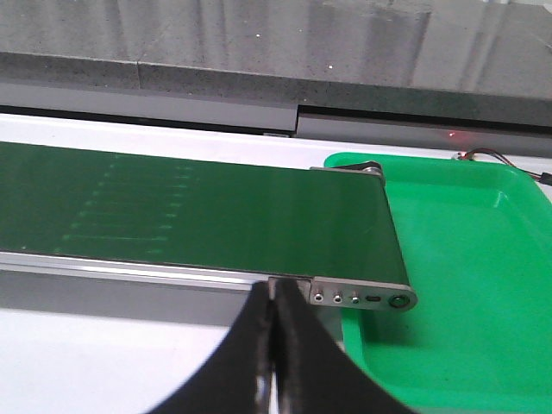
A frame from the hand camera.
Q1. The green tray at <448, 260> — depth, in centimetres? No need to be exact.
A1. 45 cm

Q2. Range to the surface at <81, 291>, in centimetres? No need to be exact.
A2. 38 cm

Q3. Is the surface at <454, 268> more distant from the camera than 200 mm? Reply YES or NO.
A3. YES

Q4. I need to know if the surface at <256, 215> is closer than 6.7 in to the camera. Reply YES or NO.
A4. NO

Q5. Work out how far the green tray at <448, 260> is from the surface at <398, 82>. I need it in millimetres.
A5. 261 mm

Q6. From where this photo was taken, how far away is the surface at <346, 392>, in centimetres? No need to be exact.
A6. 7 cm

